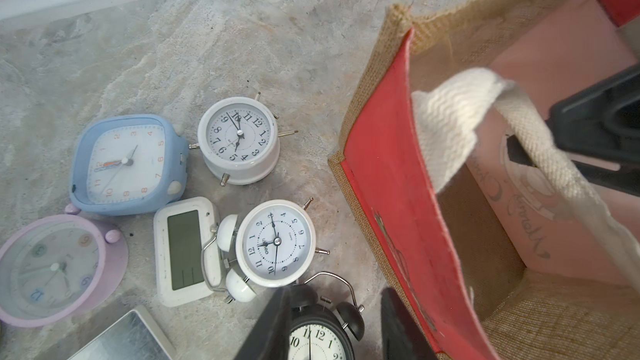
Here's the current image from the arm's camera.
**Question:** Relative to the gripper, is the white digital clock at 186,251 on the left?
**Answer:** yes

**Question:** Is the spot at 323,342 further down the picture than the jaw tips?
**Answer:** yes

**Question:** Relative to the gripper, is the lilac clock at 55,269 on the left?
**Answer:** yes

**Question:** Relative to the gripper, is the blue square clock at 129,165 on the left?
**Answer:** yes

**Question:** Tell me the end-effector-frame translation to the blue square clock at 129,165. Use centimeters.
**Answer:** left by 21.0 centimeters / down by 4.2 centimeters / forward by 16.3 centimeters

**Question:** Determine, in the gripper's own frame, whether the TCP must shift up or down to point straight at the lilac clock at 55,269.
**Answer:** down

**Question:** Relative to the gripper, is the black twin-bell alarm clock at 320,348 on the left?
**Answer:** yes

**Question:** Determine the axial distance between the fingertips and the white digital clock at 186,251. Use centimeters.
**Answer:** 12.0 centimeters

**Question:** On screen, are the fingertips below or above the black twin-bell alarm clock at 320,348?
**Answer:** above

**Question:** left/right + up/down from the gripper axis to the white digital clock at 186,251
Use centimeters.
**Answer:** left by 14.9 centimeters / down by 10.7 centimeters

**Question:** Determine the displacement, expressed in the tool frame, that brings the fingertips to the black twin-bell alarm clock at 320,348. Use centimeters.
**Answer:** left by 1.9 centimeters / down by 17.5 centimeters / forward by 7.5 centimeters

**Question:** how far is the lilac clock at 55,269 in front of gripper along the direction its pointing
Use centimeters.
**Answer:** 9.6 centimeters

